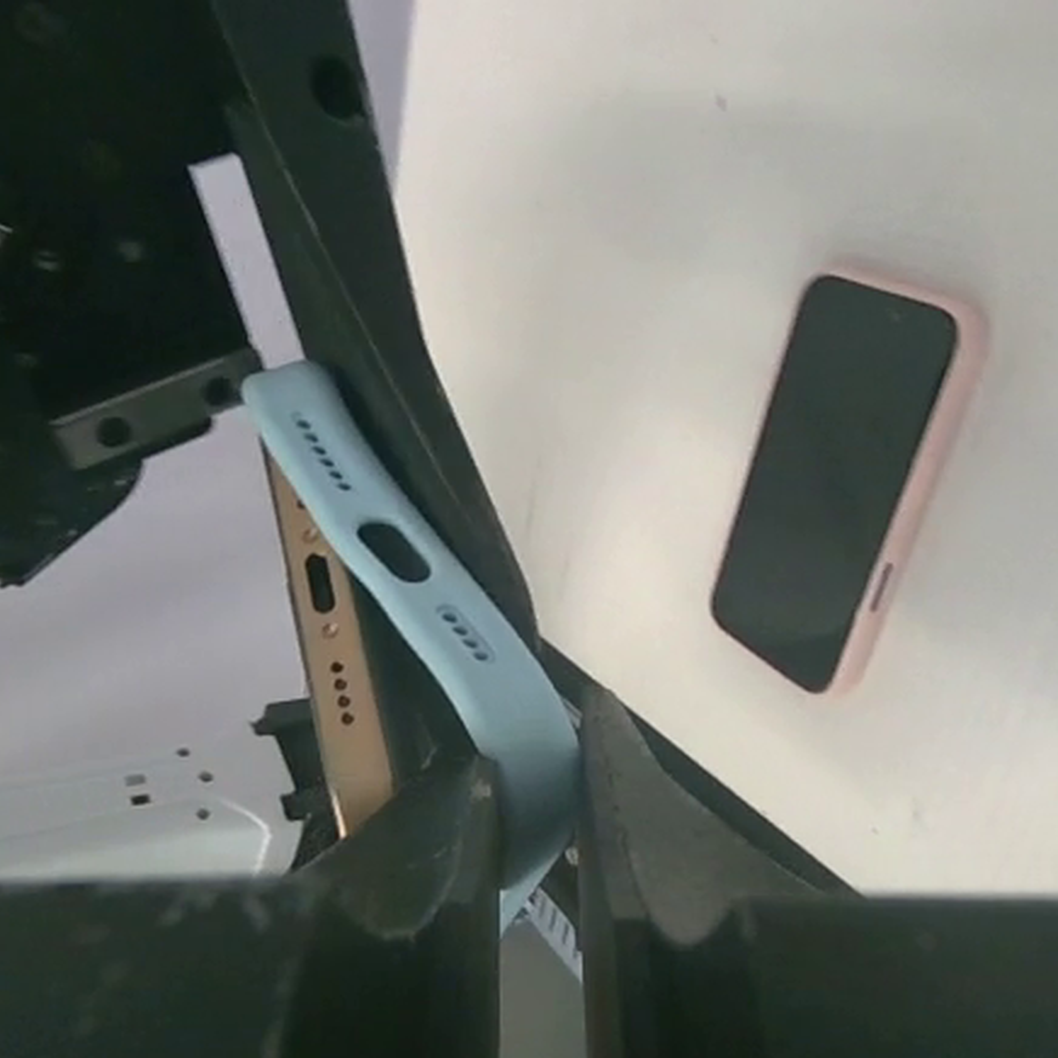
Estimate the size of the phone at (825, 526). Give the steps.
True size ~ 14.5 cm
Opposite edges: (779, 667), (906, 285)
Size in the image = sqrt((906 - 779)**2 + (667 - 285)**2) = 403 px
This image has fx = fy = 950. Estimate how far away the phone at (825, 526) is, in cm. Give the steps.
Distance = focal length * true size / size in the image = 950 * 14.5 / 403 = 34.2 cm
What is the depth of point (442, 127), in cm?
55.4
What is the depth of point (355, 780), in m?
0.139
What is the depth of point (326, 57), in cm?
13.2
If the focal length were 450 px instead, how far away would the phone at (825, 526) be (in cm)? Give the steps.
Distance = focal length * true size / size in the image = 450 * 14.5 / 403 = 16.2 cm
